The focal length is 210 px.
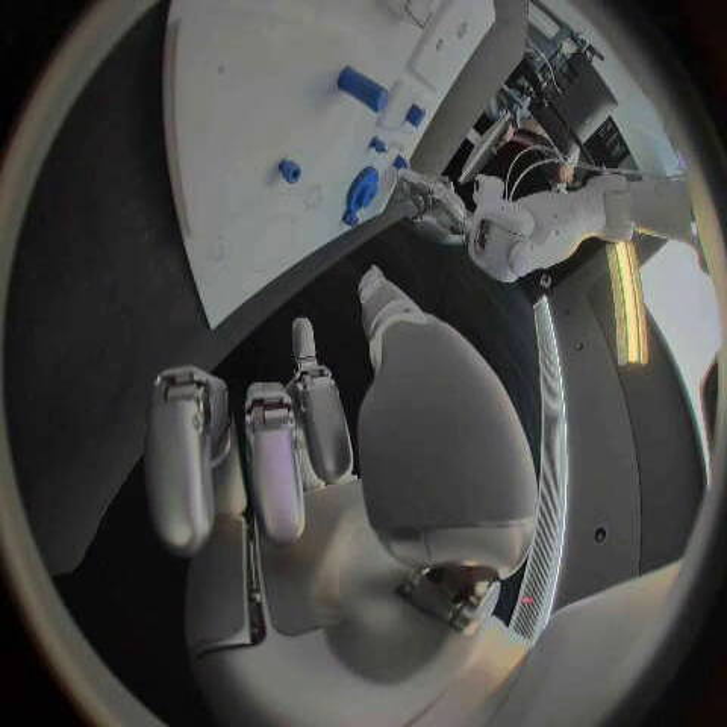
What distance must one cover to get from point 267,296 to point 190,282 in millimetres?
137

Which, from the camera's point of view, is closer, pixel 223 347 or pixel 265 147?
pixel 265 147

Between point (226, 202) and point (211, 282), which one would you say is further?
point (211, 282)

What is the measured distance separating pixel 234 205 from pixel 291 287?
208 mm

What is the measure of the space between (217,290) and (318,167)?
0.449ft

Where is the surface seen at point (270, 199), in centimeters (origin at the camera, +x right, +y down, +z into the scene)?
(-7.3, -11.0, 14.2)

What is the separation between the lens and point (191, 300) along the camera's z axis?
15.1 centimetres

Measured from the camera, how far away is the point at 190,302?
15.0 centimetres

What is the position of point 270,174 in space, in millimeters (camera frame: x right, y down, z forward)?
(-65, -113, 120)

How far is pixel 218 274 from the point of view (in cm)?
15.6

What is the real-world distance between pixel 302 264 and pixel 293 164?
18.2 centimetres

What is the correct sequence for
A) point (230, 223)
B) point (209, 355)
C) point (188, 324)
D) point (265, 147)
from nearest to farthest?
point (265, 147)
point (230, 223)
point (188, 324)
point (209, 355)

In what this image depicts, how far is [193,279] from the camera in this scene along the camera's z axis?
0.452 ft

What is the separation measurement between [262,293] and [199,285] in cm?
11.4

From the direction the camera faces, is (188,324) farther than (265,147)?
Yes

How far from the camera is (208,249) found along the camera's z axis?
127 mm

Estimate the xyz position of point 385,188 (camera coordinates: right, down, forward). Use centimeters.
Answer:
(5.2, -26.2, 33.0)

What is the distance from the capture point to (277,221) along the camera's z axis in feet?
0.579

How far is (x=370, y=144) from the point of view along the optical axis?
19.6 centimetres

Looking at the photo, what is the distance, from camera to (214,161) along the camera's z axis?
7.7 centimetres

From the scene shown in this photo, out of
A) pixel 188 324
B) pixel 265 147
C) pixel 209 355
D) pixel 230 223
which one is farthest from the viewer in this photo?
pixel 209 355

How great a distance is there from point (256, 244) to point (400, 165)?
0.852ft

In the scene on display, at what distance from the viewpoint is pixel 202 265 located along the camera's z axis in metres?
0.133
